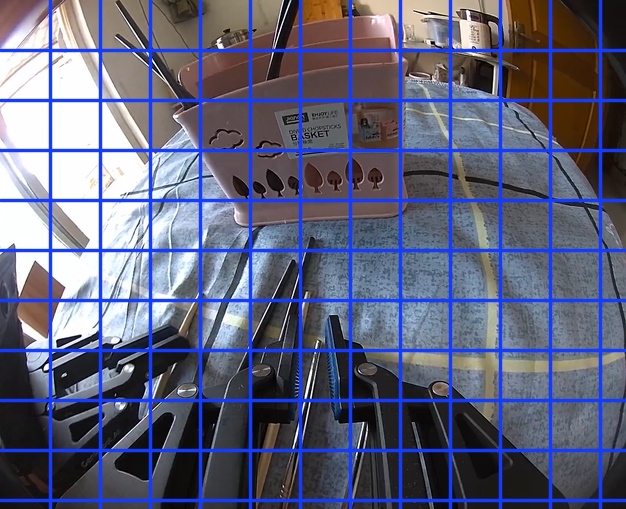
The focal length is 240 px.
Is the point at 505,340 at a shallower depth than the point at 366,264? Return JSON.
{"answer": true}
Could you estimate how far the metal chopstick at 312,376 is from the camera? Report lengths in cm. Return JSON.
{"answer_cm": 11.8}
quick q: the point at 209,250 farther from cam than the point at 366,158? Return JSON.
{"answer": true}
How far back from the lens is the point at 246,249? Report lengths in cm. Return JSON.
{"answer_cm": 17.7}
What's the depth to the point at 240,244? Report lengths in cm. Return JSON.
{"answer_cm": 18.1}
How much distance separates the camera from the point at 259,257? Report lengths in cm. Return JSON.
{"answer_cm": 17.0}
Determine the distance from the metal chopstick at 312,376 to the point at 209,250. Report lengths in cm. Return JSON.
{"answer_cm": 12.9}
